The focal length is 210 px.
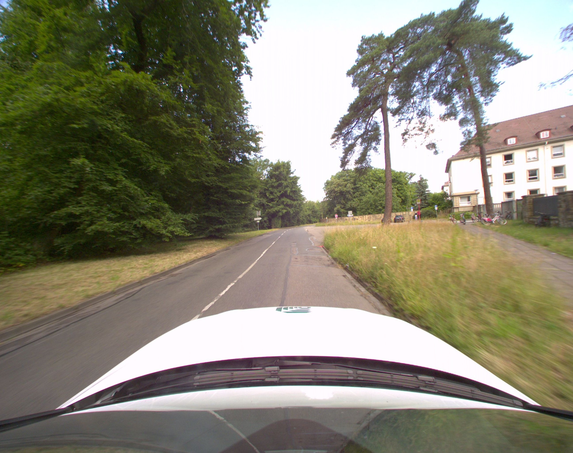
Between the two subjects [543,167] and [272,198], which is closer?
[543,167]

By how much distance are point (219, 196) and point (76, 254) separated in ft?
39.3

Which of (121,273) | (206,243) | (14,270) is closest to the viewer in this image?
(121,273)

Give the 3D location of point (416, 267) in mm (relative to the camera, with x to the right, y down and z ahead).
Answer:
(2503, 828, 4273)

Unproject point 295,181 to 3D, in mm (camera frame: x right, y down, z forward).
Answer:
(1237, -11230, 55929)

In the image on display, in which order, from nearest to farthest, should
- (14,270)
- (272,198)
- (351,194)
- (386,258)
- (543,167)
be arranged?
(386,258) < (14,270) < (543,167) < (272,198) < (351,194)

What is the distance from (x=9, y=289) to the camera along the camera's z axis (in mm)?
5385

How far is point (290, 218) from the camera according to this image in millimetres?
75871

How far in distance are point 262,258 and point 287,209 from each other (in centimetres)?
4633

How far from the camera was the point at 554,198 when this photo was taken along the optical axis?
13.2 meters

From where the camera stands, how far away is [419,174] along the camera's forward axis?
2097 inches

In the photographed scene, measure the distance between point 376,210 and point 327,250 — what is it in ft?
198

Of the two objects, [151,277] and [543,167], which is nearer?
[151,277]

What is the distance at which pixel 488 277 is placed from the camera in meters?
3.14

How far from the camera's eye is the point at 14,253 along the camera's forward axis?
9.20 metres

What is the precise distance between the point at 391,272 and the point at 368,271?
1109 mm

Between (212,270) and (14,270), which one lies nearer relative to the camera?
(212,270)

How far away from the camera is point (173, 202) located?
22.7m

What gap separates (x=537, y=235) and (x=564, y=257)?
4.41 m

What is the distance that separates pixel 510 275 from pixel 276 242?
1376cm

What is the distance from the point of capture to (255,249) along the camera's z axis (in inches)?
495

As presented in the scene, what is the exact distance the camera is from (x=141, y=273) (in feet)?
24.3

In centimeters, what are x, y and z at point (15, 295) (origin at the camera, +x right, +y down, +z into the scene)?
(-627, 158, 488)
